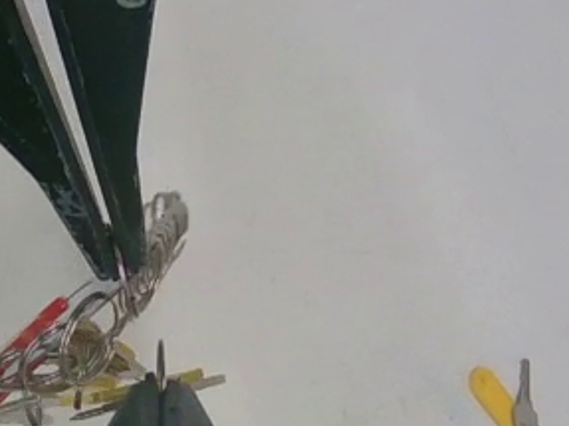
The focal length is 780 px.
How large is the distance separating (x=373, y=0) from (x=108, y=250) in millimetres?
430

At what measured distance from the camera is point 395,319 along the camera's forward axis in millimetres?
480

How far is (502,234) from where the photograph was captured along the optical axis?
55.6cm

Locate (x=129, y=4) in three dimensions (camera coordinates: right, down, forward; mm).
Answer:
(-25, -34, 128)

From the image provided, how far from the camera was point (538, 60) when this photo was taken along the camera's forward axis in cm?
64.0

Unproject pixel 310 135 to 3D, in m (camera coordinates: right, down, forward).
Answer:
(0.014, -0.046, 0.492)

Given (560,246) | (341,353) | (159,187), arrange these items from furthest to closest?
(560,246) → (341,353) → (159,187)

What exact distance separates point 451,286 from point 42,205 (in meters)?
0.268

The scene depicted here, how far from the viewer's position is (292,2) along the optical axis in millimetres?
521

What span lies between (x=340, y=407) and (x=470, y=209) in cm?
18.1

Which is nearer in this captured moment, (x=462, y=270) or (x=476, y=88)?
(x=462, y=270)

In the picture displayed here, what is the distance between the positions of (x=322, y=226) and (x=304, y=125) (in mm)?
65

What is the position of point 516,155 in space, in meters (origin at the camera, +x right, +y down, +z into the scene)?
(0.163, -0.039, 0.590)

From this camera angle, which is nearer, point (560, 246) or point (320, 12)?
point (320, 12)

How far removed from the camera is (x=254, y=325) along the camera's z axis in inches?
16.75

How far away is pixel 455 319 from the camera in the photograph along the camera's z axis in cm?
50.6

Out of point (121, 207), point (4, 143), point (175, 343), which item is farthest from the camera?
point (175, 343)

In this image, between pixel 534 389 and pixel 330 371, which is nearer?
pixel 330 371

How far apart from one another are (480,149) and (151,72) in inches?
9.77

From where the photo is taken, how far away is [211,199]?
0.438 metres

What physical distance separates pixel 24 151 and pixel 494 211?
0.459 m

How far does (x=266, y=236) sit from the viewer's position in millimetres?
449

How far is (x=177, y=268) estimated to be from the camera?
0.411m
